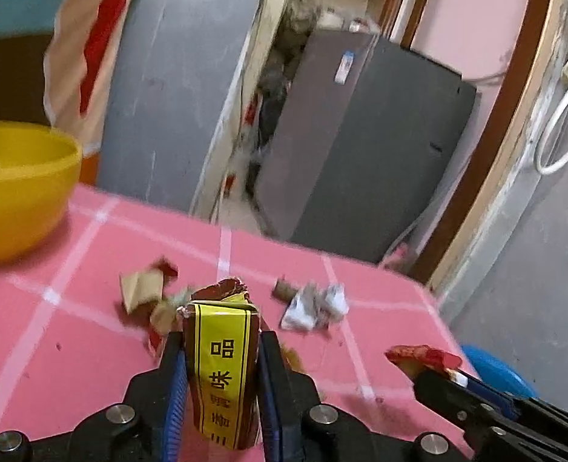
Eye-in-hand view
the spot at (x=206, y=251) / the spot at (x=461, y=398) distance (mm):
219
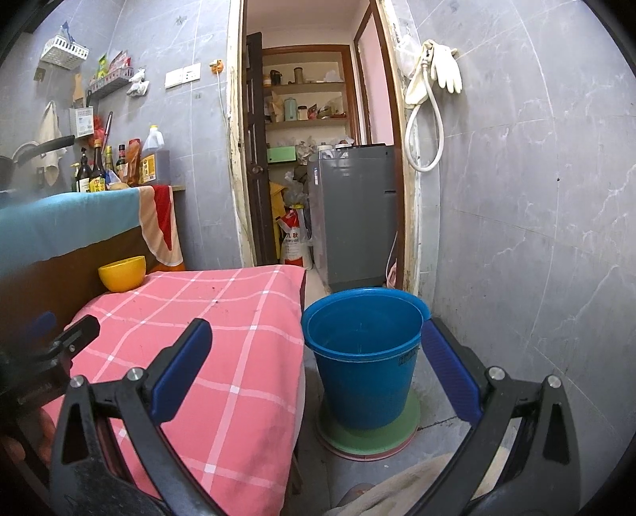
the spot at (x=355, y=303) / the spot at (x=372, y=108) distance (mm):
1689
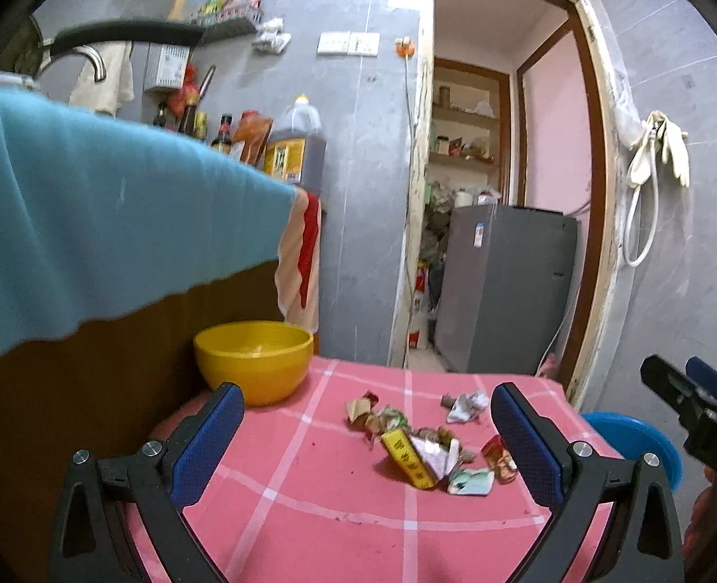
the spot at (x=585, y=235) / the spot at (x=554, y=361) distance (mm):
590
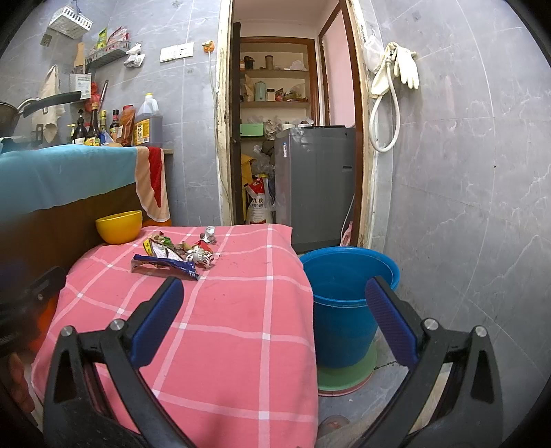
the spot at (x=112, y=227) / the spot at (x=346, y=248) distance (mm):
616
